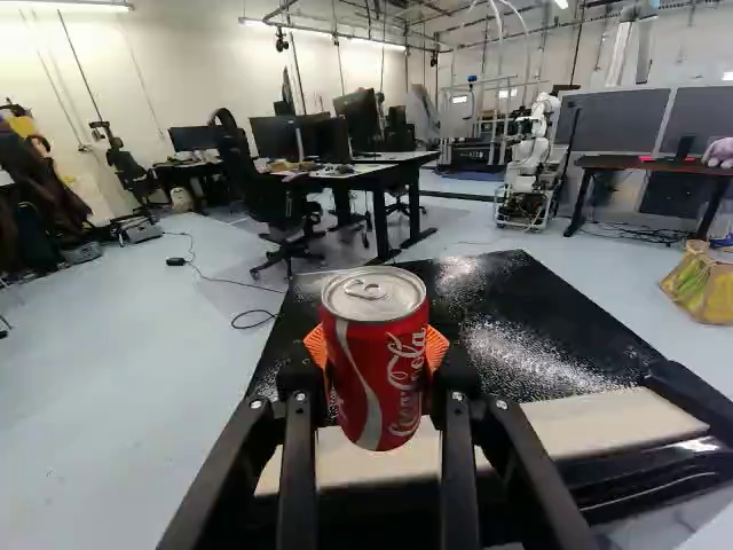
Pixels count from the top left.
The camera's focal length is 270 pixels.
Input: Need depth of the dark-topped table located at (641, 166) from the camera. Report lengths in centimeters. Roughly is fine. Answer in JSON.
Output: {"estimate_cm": 205}
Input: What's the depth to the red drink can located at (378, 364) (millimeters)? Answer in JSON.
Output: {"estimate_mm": 139}
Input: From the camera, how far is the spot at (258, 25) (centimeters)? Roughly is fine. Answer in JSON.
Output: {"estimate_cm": 479}
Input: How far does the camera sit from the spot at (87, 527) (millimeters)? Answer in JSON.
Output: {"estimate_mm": 846}
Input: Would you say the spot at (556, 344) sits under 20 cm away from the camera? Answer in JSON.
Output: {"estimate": false}
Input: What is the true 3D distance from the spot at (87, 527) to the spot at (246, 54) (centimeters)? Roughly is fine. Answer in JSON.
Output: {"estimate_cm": 657}
